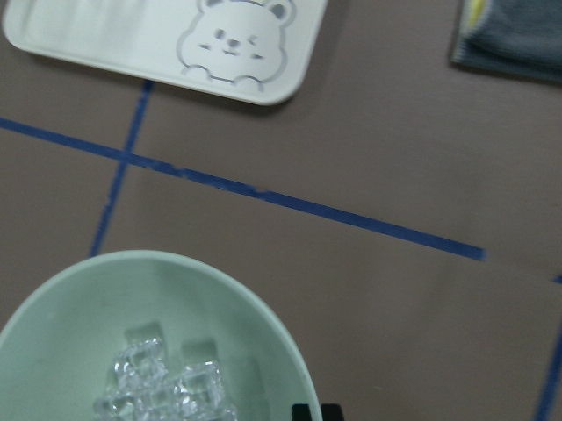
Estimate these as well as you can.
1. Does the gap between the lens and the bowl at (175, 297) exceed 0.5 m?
no
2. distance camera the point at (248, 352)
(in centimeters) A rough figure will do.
about 20 cm
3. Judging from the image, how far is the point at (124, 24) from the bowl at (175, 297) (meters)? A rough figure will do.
about 0.30 m
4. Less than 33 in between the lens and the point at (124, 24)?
yes
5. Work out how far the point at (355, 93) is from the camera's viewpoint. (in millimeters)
about 343 mm
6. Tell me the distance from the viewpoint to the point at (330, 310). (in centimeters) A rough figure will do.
about 33 cm
